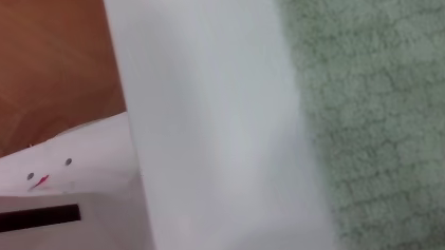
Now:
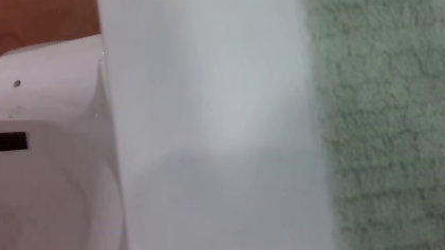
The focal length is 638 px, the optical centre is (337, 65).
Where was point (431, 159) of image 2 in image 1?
[411, 164]
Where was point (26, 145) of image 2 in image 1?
[80, 216]
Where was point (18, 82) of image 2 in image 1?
[69, 160]
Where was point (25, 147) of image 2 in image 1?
[79, 218]
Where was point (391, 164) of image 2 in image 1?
[377, 172]
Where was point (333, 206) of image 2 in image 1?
[331, 216]
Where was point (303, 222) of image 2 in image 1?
[307, 234]
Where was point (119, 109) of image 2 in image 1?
[141, 153]
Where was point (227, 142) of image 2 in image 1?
[235, 171]
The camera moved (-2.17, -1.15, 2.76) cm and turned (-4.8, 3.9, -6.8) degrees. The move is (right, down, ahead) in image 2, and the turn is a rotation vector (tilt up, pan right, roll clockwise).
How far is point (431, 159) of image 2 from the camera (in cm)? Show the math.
Match in image 1: (411, 164)
Lens distortion: small
Corrected for the turn = (411, 164) rotated by (4.8, -3.9, 6.8) degrees = (358, 115)
Shift in x = 358 - 431 = -73 px
Pixels from centre = 358 - 337 = 21 px
Depth = (focal length * move right - pixels from centre * move ahead) / shift = (638 * (-2.17) - 21 * 2.76) / (-73) = (-1384.46 - 57.96) / (-73) = -1442.42 / (-73) = 19.8 cm
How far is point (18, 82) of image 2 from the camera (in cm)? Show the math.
Match in image 1: (69, 160)
Lens distortion: small
Corrected for the turn = (69, 160) rotated by (4.8, -3.9, 6.8) degrees = (12, 72)
Shift in y = 72 - 82 = -10 px
Pixels from centre = 72 - 65 = 7 px
Depth = (focal length * move down - pixels from centre * move ahead) / shift = (638 * (-1.15) - 7 * 2.76) / (-10) = (-733.7 - 19.32) / (-10) = -753.02 / (-10) = 75.3 cm
